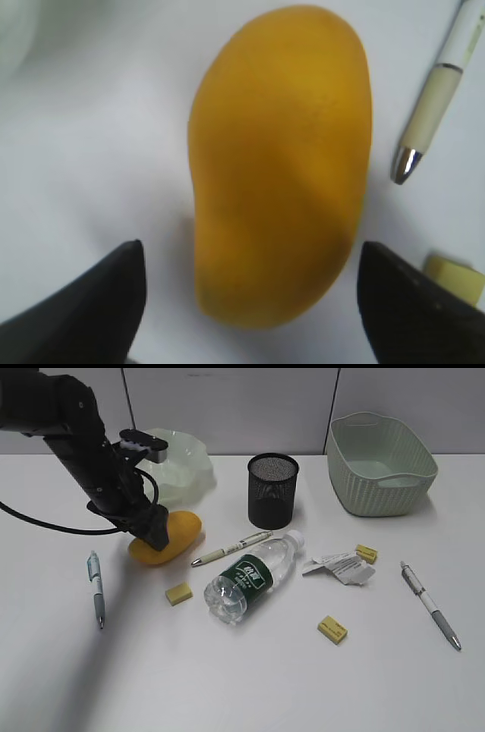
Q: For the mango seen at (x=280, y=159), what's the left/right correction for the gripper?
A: 0.3 inches to the right
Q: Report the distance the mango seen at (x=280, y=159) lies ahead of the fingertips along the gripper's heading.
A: 0.3 inches
